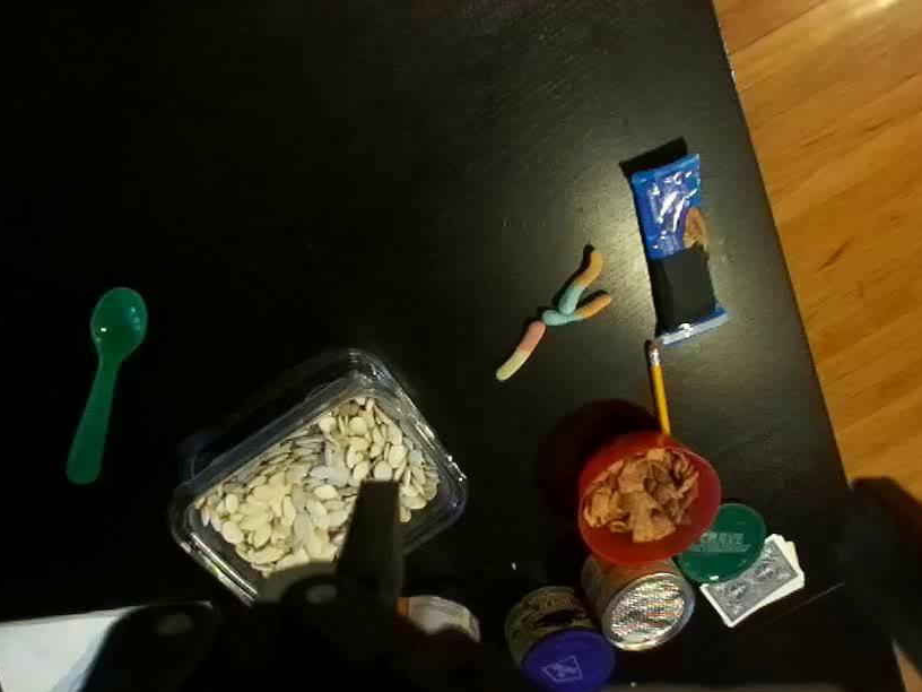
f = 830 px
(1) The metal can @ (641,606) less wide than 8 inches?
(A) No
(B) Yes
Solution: (B) Yes
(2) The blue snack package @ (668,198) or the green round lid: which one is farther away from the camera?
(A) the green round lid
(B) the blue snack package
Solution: (A) the green round lid
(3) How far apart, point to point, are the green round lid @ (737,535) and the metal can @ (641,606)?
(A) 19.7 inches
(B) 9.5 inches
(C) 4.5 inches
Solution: (C) 4.5 inches
